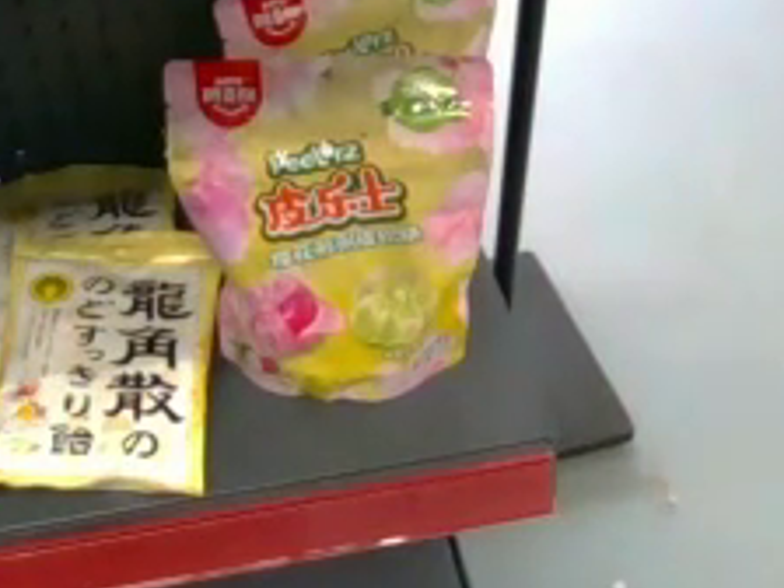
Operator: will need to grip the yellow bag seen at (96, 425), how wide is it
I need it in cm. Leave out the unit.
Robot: 12.2
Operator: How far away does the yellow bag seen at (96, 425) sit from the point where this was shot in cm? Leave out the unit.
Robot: 65.2
